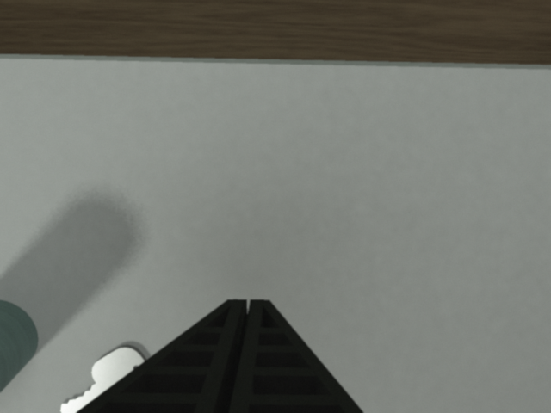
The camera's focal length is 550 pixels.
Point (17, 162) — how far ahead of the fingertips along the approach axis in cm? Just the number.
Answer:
11.6
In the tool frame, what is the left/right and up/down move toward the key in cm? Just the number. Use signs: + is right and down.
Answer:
(-7.8, 8.2)
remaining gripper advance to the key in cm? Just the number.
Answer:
11.4
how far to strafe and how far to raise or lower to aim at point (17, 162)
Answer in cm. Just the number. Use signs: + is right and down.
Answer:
(-11.3, -2.3)
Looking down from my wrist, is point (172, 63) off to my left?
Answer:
yes
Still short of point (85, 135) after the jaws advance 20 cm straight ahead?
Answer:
no
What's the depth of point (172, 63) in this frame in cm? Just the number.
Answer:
24.2
